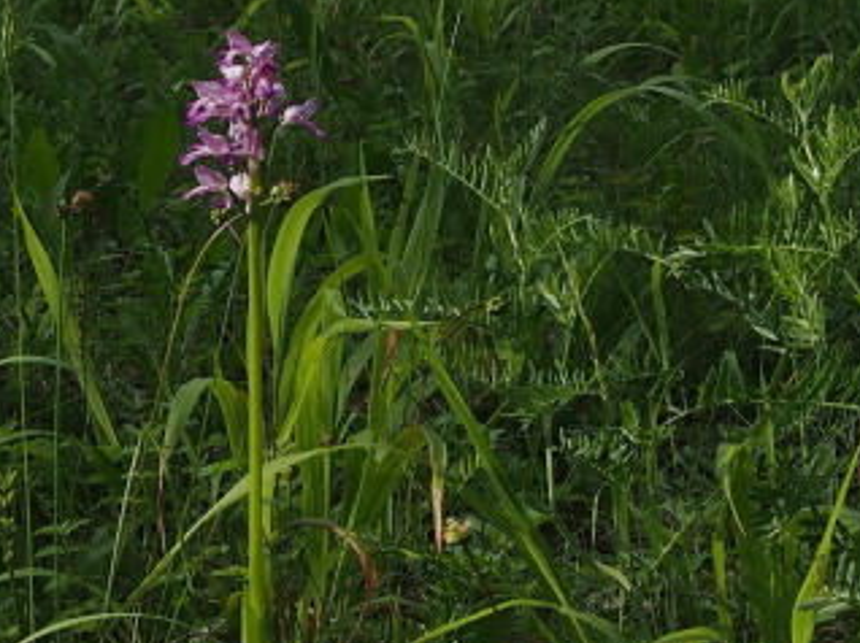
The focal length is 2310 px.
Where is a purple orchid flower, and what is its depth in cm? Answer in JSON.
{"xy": [239, 122], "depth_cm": 79.3}
